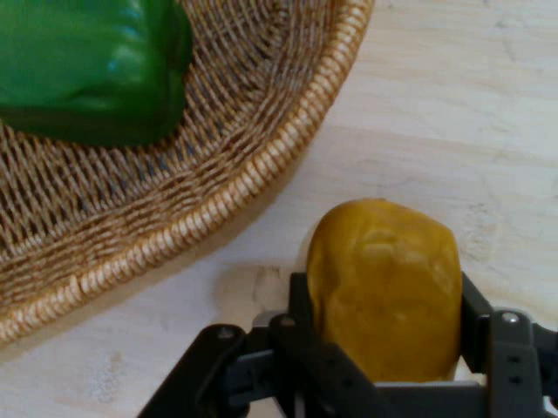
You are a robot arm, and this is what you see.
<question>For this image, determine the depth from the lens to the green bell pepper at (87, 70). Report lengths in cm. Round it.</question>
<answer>Maybe 20 cm.</answer>
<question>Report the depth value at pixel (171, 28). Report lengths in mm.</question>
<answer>Approximately 218 mm.</answer>
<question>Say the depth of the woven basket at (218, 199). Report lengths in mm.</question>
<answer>176 mm, roughly.</answer>
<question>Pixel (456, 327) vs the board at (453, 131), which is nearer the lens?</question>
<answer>Looks like pixel (456, 327).</answer>
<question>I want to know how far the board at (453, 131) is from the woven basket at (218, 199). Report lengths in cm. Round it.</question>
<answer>Roughly 13 cm.</answer>
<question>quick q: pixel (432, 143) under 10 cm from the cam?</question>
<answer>No</answer>
